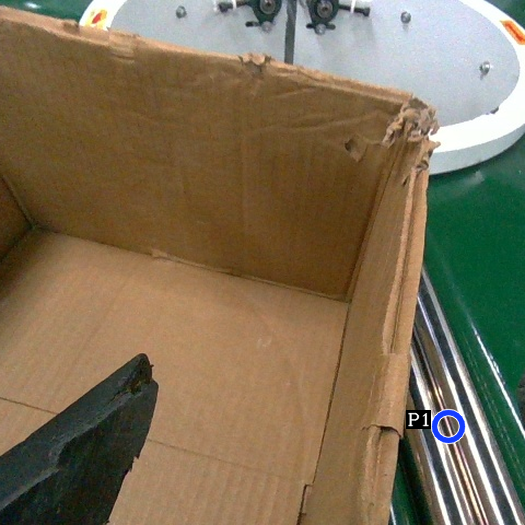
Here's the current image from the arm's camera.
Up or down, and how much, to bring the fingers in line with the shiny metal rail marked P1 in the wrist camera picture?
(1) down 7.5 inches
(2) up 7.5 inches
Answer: (1)
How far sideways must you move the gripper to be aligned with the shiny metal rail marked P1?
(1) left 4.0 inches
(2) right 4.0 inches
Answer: (2)
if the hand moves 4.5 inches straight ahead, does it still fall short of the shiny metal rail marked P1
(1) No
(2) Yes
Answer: (2)
